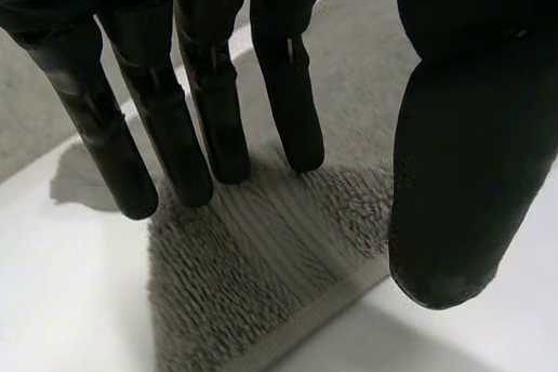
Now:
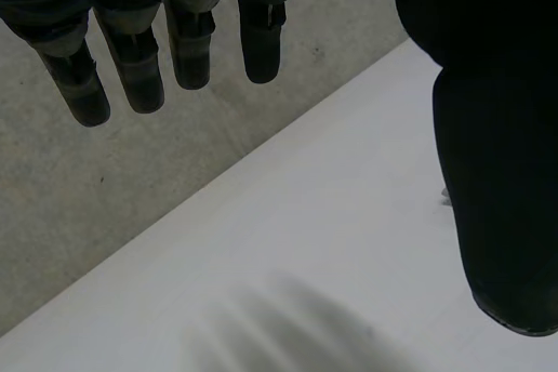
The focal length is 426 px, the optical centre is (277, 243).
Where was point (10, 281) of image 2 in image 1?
out of view
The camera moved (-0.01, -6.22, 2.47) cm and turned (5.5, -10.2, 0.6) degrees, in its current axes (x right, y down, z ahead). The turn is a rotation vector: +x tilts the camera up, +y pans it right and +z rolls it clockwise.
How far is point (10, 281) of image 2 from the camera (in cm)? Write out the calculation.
Same point in image 1: out of view, so can't triangulate
Estimated depth ≈ 61.0 cm
